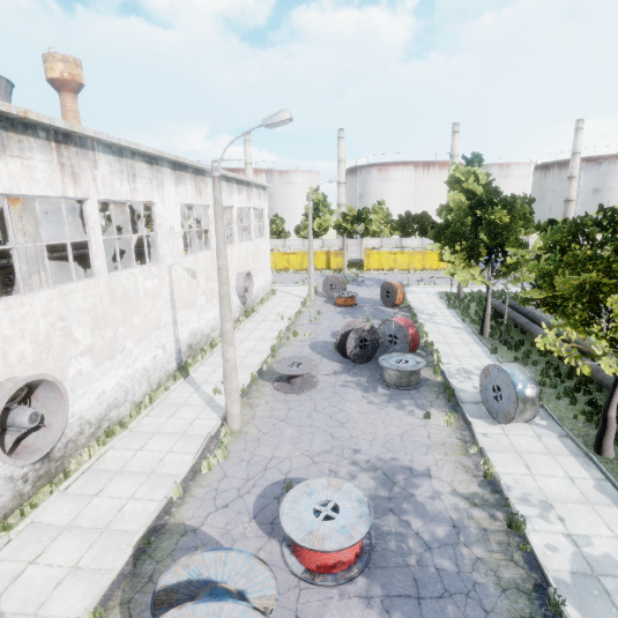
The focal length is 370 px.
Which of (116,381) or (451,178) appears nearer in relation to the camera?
(116,381)

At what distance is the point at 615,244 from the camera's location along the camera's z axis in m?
10.4

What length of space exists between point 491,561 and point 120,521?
874cm

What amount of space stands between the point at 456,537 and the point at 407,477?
2.13 meters

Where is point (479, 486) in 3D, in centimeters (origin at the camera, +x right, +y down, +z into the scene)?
(470, 487, 1020)

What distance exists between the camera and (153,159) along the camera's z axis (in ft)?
51.2

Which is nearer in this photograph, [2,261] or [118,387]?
[118,387]

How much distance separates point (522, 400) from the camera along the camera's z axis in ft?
39.8

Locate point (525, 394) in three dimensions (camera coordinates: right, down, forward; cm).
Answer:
(716, 282, 1215)

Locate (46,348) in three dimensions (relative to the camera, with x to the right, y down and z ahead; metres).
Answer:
(-7.42, 1.10, 10.73)

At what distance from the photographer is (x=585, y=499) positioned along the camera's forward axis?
9625mm

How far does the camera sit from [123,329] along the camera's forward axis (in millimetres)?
14024

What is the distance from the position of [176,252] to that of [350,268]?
3483 cm

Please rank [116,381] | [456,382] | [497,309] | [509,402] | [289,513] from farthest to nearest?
[497,309]
[456,382]
[116,381]
[509,402]
[289,513]

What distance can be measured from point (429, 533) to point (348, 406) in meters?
6.13

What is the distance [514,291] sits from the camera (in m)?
34.0

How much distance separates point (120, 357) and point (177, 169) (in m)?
9.26

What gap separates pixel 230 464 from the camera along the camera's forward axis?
1147cm

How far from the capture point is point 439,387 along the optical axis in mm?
15914

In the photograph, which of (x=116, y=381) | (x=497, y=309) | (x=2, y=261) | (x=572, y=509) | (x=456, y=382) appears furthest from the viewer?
(x=2, y=261)

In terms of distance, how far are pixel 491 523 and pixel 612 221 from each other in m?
9.53

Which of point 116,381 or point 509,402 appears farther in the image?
point 116,381

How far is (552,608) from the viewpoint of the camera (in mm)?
7071
